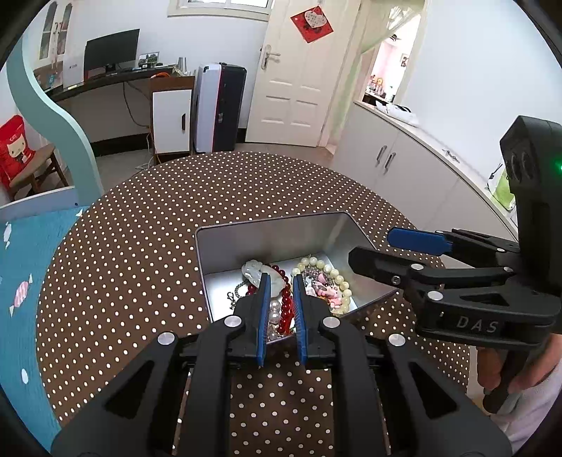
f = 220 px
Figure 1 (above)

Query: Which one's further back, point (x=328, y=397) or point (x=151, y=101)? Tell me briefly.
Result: Point (x=151, y=101).
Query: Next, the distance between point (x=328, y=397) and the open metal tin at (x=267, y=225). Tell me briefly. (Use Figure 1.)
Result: Close to 15.7 cm.
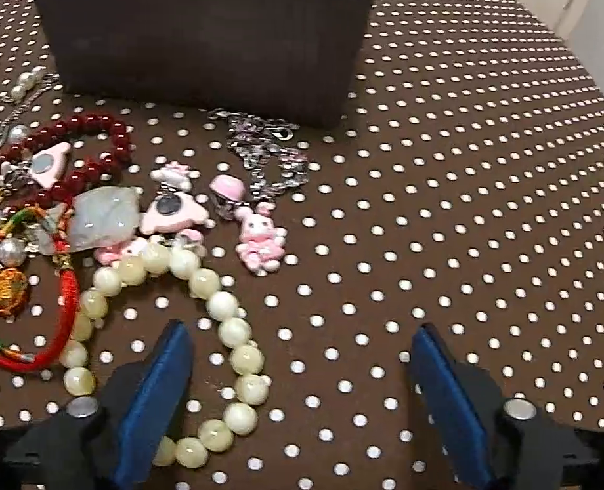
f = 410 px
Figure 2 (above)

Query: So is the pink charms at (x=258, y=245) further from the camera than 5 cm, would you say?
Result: yes
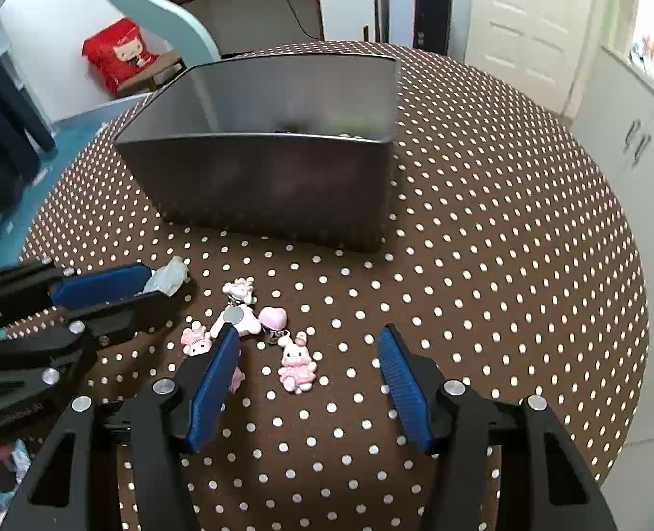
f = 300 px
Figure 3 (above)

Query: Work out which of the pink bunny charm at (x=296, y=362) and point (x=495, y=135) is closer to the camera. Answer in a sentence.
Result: That would be the pink bunny charm at (x=296, y=362).
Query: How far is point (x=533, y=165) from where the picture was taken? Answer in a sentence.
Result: The depth is 18.4 cm.
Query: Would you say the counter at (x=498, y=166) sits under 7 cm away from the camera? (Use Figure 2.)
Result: no
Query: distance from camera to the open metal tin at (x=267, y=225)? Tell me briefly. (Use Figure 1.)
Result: 17.6 cm.
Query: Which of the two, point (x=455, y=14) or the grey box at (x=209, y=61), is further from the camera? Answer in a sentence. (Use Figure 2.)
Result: That would be point (x=455, y=14).
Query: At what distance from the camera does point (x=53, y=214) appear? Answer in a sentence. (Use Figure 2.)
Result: The camera is 12.5 cm from point (x=53, y=214).
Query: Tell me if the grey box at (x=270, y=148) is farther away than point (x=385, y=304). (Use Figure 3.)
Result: no
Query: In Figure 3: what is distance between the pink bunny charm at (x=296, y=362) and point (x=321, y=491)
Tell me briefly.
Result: Roughly 5.9 cm in a straight line.
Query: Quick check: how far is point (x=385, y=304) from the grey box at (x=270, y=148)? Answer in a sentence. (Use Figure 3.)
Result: It comes to 8.7 cm.
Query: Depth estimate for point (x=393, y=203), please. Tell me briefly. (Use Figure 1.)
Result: 96.9 cm from the camera.
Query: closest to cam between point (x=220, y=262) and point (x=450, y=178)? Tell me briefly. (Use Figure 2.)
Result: point (x=220, y=262)
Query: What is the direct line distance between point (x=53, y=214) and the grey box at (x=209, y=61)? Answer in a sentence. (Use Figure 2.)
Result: I'd say 8.6 cm.
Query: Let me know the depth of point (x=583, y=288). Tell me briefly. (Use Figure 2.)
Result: Approximately 14.9 cm.
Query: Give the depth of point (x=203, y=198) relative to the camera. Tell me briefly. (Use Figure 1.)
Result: Depth: 27.6 cm.
